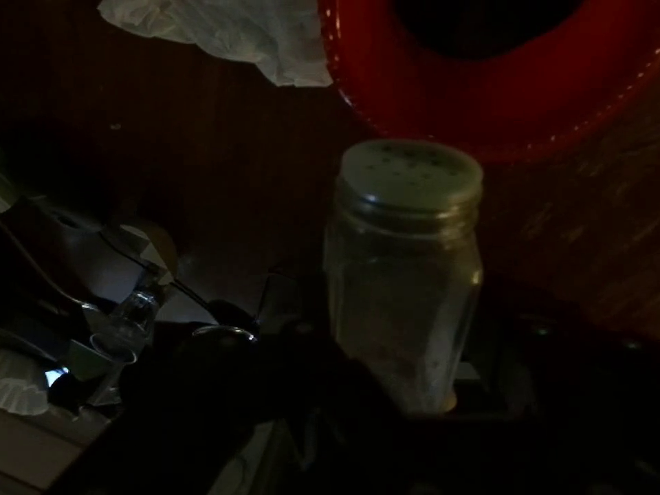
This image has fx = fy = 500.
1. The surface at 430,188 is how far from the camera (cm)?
13.5 centimeters.
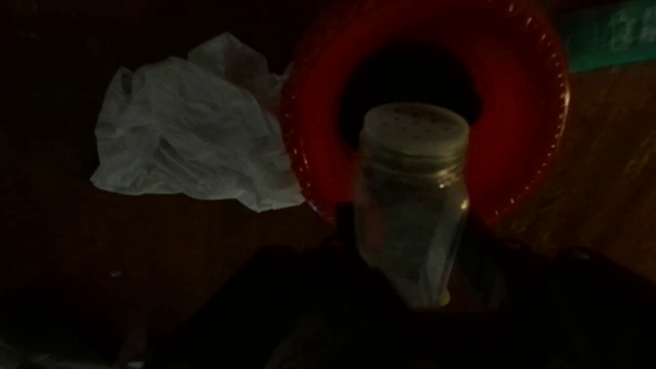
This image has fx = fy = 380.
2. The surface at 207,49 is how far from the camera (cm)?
22.1 centimeters.
